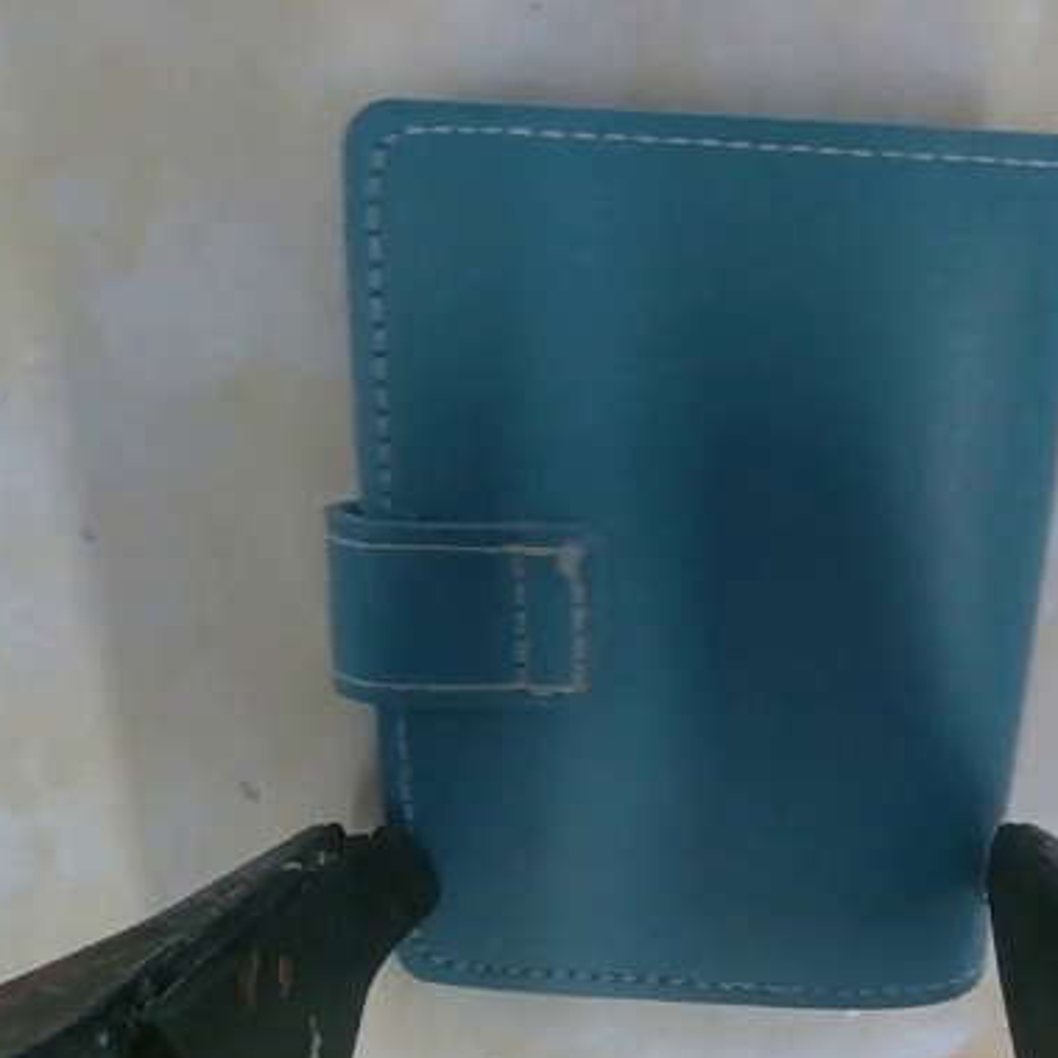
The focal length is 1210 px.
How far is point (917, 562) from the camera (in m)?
0.14
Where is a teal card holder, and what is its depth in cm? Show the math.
Pixel: (721, 531)
Opposite edges: (678, 1002), (725, 118)
Size in pixels = √((725 - 678)² + (1002 - 118)²) = 885 px
Real size ≈ 10.1 cm
Depth = focal length · real size / size in pixels = 1210 · 10.1 / 885 = 13.8 cm
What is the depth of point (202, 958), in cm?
9.9
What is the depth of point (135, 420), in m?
0.14
